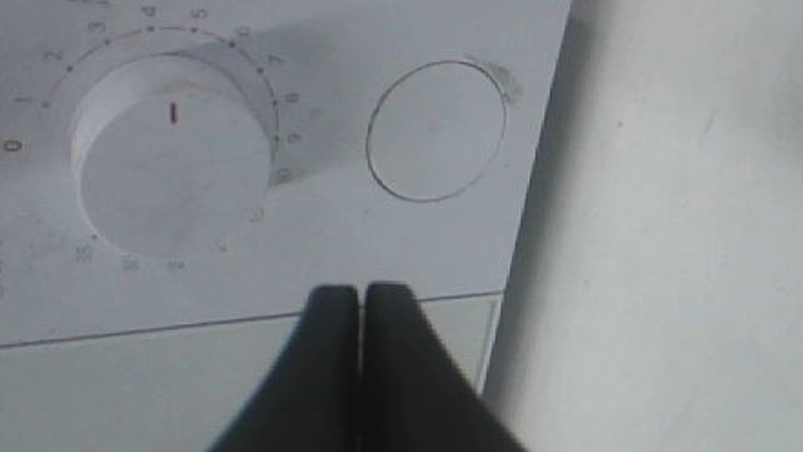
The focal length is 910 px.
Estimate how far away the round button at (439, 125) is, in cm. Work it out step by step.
Physical size ≈ 3.5 cm
Endpoints: (390, 192), (482, 70)
Size in pixels = √((482 − 390)² + (192 − 70)²) = 153 px
Depth = focal length × physical size / size in pixels = 910 × 3.5 / 153 = 20.8 cm
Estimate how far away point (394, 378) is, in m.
0.09
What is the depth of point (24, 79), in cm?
17.1
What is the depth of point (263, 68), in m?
0.19
